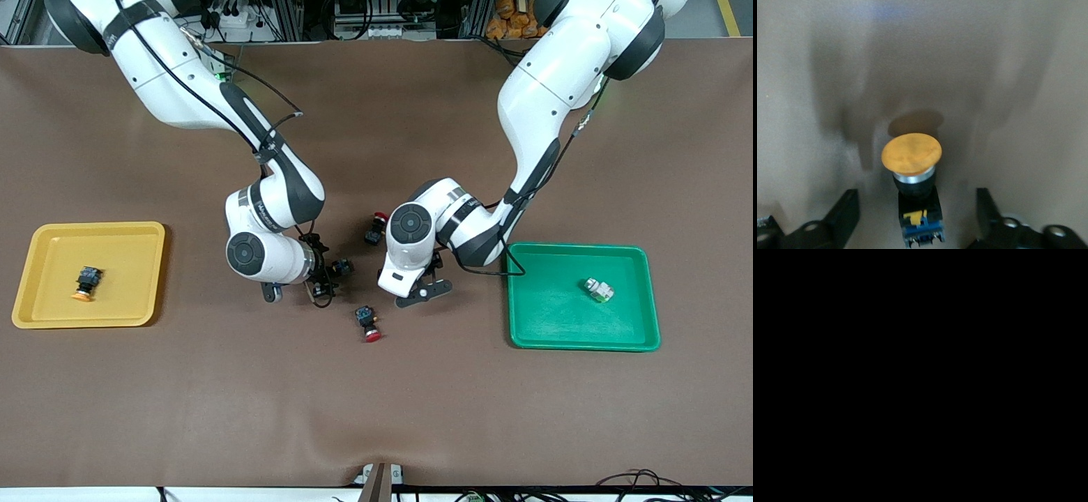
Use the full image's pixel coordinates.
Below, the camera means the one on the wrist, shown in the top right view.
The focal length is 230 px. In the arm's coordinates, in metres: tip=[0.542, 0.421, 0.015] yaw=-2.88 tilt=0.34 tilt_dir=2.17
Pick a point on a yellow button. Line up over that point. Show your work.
Yellow button: at (912, 157)
Where the gripper would land: (917, 194)
Gap right in the image ~ -0.002 m
Gap up in the image ~ 0.038 m
Image right, in the arm's axes = (cos(yaw), sin(yaw)) = (cos(-2.88), sin(-2.88)) = (-0.966, -0.259)
Image up, in the arm's axes = (-sin(yaw), cos(yaw)) = (0.259, -0.966)
Move = gap right * image right + gap up * image up = -0.002 * (-0.966, -0.259) + 0.038 * (0.259, -0.966) = (0.012, -0.036) m
New position = tip + move = (0.542, 0.421) + (0.012, -0.036) = (0.554, 0.385) m
Length of the move = sqrt(0.012**2 + (-0.036)**2) = 0.038 m
Lined up already (within 0.02 m)? 0.038 >= 0.02, so no
